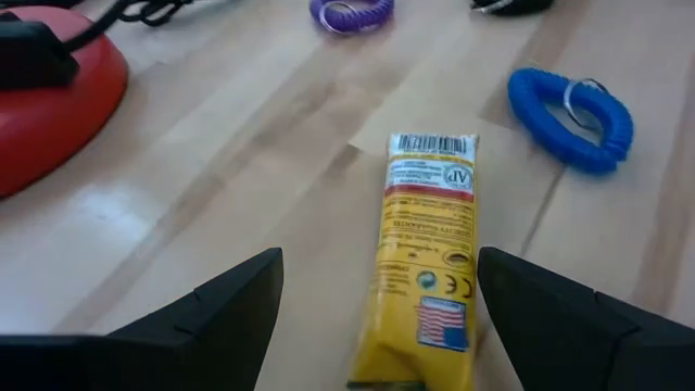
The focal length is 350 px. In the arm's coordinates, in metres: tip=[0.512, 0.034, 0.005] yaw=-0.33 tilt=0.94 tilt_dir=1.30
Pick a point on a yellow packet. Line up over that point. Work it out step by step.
Yellow packet: at (428, 270)
Where the gripper would land: (383, 260)
Offset right in the image ≈ 0.013 m
Offset up in the image ≈ -0.005 m
Image right, in the arm's axes = (cos(yaw), sin(yaw)) = (cos(-0.33), sin(-0.33)) = (0.946, -0.324)
Image up, in the arm's axes = (-sin(yaw), cos(yaw)) = (0.324, 0.946)
Move = offset right × image right + offset up × image up = 0.013 × (0.946, -0.324) + (-0.005) × (0.324, 0.946) = (0.011, -0.009) m
New position = tip + move = (0.512, 0.034) + (0.011, -0.009) = (0.523, 0.025) m
Length of the move = √(0.011² + (-0.009)²) = 0.014 m
Lined up before moving (within 0.02 m)? 0.014 < 0.02, so yes
